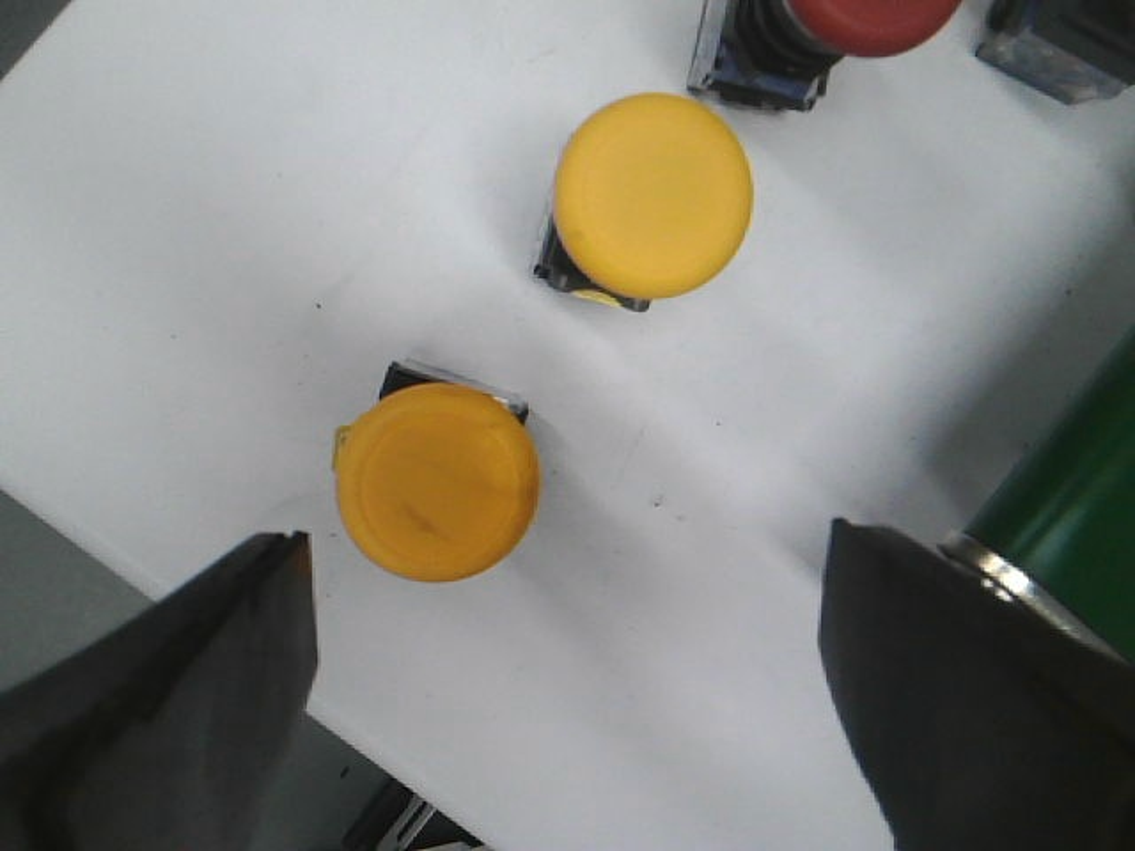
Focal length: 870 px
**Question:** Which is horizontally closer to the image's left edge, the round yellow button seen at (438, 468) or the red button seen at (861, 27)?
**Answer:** The round yellow button

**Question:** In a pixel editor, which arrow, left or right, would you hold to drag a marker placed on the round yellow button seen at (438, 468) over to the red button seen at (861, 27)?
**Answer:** Right

